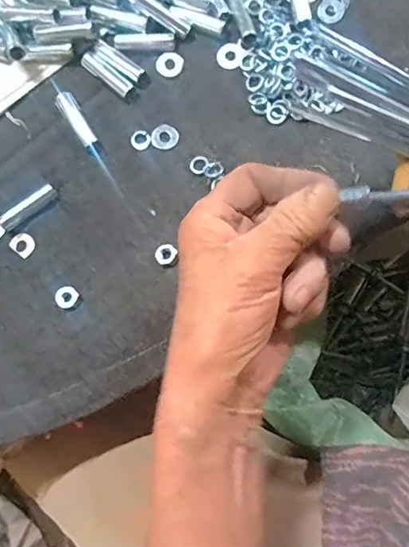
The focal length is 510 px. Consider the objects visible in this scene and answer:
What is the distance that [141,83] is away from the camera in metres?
0.354

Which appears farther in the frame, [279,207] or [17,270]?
[17,270]

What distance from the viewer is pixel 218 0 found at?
35.7 centimetres

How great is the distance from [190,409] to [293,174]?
125 mm

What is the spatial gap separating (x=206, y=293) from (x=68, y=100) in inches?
7.99

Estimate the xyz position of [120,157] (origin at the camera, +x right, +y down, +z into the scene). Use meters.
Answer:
(-0.058, -0.080, 0.348)

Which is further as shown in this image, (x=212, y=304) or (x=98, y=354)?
(x=98, y=354)

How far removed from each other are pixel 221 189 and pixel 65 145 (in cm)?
15.3

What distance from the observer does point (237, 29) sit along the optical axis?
0.355 m

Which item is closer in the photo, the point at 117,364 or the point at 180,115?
the point at 117,364

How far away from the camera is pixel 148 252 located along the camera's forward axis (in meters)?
0.331

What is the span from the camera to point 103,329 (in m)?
0.322

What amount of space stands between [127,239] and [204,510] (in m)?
0.171

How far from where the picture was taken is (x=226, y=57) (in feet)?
1.168

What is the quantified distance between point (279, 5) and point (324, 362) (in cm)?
40.7

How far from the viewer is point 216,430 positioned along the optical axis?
235 millimetres

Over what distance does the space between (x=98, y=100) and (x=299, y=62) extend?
144 millimetres

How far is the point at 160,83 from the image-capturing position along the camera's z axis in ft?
1.177

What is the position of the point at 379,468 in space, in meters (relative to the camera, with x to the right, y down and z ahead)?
(0.130, 0.145, 0.383)

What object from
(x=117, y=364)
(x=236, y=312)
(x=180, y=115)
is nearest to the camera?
(x=236, y=312)

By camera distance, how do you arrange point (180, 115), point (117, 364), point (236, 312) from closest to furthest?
1. point (236, 312)
2. point (117, 364)
3. point (180, 115)

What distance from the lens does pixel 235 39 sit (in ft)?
1.172

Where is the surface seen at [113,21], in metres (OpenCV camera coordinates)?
(-0.065, -0.182, 0.357)
